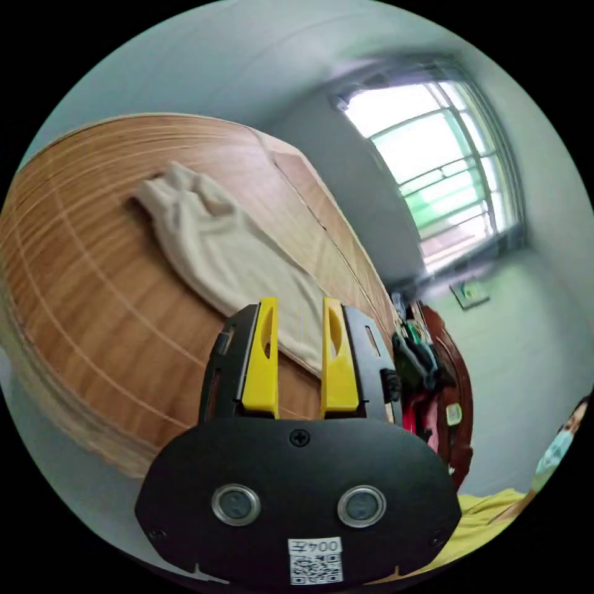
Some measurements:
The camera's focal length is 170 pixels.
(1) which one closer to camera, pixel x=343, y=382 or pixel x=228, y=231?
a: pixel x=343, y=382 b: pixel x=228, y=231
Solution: a: pixel x=343, y=382
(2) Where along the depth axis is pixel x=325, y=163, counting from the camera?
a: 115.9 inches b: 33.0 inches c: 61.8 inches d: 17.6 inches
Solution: c: 61.8 inches
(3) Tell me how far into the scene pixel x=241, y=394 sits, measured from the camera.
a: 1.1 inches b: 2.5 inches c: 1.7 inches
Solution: b: 2.5 inches
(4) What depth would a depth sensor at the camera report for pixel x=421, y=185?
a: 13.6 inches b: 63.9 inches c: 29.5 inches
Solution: b: 63.9 inches
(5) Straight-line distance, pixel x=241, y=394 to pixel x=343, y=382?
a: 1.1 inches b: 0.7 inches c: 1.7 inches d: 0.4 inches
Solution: c: 1.7 inches
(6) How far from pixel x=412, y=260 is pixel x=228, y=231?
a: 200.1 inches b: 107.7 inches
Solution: b: 107.7 inches
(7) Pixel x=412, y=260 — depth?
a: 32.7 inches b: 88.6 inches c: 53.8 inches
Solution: b: 88.6 inches
